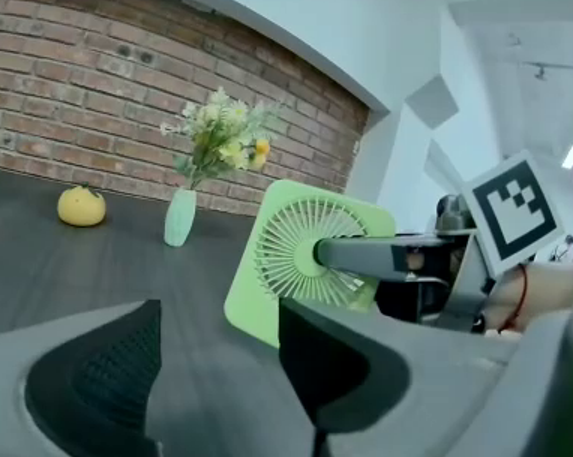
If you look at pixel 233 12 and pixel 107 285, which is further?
pixel 233 12

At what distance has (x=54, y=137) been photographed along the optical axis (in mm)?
395

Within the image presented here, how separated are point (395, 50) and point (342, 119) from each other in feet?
1.535

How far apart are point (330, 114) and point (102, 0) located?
99.5 cm

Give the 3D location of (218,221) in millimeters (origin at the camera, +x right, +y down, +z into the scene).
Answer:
(-220, -21, 714)

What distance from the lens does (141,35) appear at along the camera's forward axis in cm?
42.6

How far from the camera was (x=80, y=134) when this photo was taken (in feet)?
1.447

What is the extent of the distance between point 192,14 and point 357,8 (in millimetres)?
693

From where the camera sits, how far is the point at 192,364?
0.722ft

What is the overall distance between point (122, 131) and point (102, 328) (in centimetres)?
70.6

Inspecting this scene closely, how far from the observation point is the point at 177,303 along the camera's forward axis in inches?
11.68

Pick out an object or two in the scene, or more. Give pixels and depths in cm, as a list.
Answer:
- fan (303,252): 22.4 cm

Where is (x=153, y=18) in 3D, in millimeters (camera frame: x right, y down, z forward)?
(-368, -635, 423)

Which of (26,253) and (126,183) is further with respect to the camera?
(126,183)

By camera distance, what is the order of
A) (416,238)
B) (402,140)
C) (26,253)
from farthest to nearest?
(402,140), (26,253), (416,238)

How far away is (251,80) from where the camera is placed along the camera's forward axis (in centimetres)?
69.9

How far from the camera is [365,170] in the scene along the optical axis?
1144 mm

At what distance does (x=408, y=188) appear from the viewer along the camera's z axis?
1.249 m
